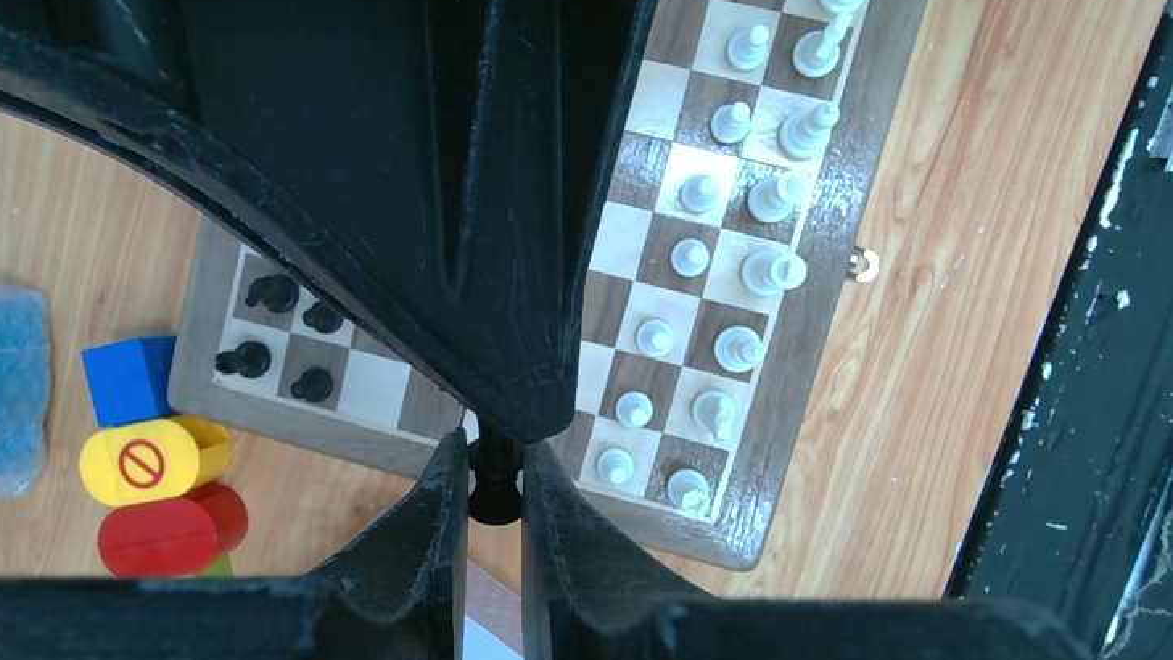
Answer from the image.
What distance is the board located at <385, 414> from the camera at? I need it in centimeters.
32.1 centimeters

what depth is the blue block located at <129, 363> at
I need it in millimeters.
328 millimeters

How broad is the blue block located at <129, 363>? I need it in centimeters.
3.7 centimeters

